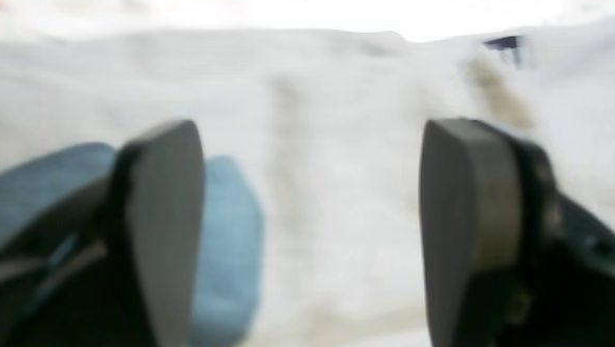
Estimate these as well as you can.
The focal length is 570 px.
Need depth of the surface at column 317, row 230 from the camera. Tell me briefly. Close to 7.8 inches.
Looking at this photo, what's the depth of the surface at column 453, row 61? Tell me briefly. About 10.2 inches from the camera.
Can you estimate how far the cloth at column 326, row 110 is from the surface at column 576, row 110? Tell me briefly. Around 5.9 inches, point to point.
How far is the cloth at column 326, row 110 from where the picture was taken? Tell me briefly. 8.5 inches, roughly.
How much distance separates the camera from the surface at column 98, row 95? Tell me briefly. Around 7.1 inches.
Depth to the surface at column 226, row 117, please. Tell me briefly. 7.8 inches, roughly.
